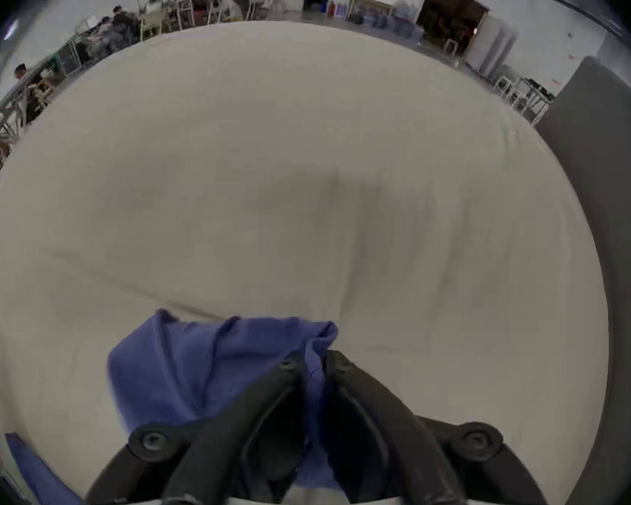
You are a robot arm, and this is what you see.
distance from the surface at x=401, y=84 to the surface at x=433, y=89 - 0.078 m
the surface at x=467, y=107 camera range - 0.332 m
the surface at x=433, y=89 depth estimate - 0.329 m
